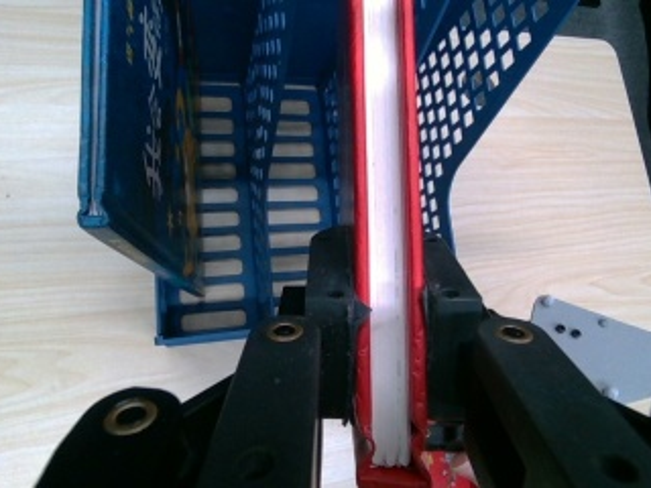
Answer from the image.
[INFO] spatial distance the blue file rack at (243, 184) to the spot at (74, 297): 18 cm
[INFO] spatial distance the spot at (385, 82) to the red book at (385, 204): 3 cm
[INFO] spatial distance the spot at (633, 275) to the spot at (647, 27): 117 cm
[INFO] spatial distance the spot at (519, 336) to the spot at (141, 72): 17 cm
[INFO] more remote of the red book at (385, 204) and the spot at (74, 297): the spot at (74, 297)
